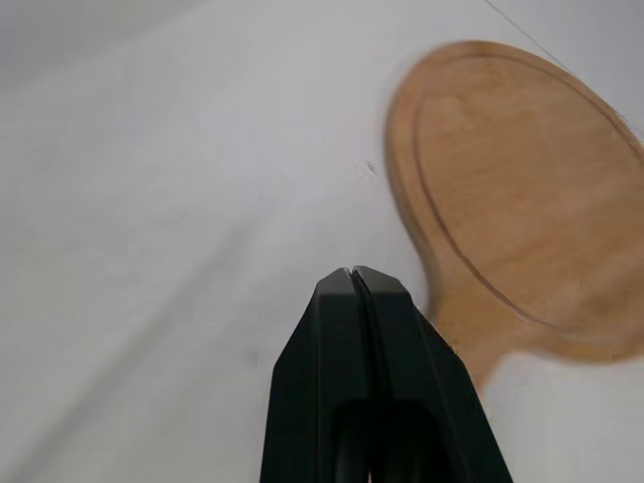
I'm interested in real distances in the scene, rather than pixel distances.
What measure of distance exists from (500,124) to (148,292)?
0.214 m

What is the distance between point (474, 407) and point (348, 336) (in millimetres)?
22

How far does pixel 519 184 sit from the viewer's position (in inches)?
8.61

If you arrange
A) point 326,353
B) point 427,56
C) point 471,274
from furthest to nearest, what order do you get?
point 427,56 > point 471,274 > point 326,353

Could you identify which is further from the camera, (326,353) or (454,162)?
(454,162)

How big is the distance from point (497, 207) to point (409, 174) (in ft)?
0.167

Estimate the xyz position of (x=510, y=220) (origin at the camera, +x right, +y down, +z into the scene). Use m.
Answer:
(0.099, -0.014, 0.205)

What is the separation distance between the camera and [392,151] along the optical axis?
0.208 metres

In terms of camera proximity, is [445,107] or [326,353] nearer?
[326,353]

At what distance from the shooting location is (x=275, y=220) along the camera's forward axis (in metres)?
0.181

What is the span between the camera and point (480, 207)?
0.205 meters

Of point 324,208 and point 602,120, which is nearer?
point 324,208

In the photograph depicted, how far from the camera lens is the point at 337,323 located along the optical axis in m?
0.069

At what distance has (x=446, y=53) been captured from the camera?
9.37 inches

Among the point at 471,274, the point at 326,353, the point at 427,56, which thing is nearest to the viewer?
the point at 326,353

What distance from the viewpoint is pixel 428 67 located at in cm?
23.1

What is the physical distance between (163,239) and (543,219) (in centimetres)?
19.4

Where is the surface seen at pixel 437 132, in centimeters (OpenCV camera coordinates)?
(6.4, -6.4, 21.9)

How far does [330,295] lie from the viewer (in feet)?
0.247

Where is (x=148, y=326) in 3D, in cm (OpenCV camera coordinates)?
(-6.7, 3.1, 15.2)

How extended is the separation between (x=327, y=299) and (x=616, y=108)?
0.301 meters

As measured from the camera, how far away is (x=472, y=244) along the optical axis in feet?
0.632

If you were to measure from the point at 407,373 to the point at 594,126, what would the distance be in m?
0.279
